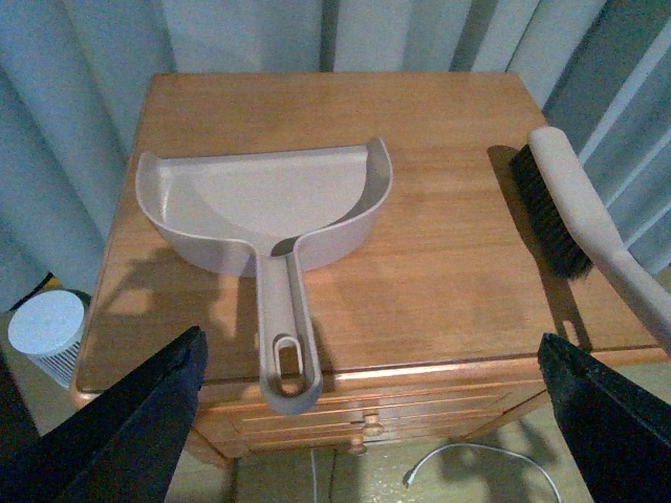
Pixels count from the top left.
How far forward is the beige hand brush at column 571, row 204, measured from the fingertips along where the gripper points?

245 mm

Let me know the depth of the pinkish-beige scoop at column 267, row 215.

388 mm

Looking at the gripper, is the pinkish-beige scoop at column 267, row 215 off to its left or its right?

left

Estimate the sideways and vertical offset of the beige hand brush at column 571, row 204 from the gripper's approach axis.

190 mm right, 67 mm down

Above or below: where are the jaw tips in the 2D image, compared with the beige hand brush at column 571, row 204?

below

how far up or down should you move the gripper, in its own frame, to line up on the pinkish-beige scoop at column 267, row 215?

92 mm down

